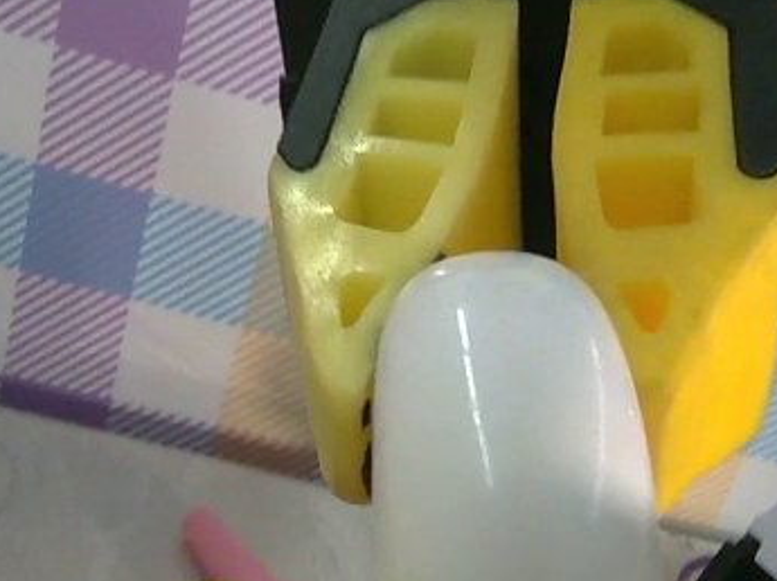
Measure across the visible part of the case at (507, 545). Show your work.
True size ≈ 2.1 cm
Endpoints: (376, 549), (657, 541)
Size in pixels = √((657 - 376)² + (549 - 541)²) = 281 px
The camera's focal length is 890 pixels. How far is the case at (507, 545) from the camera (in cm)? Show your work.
Distance = focal length · true size / size in pixels = 890 · 2.1 / 281 = 6.7 cm
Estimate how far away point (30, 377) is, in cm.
71.3
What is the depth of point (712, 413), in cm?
8.9
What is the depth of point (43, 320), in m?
0.698
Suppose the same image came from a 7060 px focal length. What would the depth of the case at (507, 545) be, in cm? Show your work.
Distance = focal length · true size / size in pixels = 7060 · 2.1 / 281 = 52.8 cm
